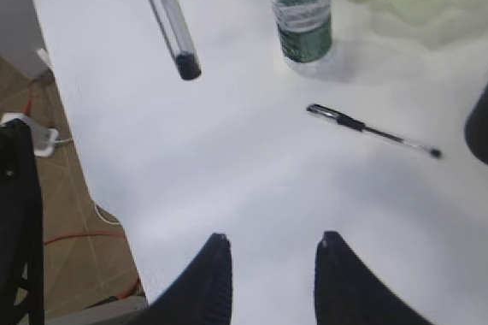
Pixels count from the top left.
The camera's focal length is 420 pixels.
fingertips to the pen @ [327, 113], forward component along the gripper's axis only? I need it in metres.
0.350 m
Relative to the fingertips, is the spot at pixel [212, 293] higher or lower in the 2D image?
lower
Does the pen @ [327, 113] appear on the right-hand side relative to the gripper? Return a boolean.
true
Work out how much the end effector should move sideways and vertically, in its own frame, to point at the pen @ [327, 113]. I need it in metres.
0.071 m to the right; 0.078 m down
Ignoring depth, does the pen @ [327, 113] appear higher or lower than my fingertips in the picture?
higher
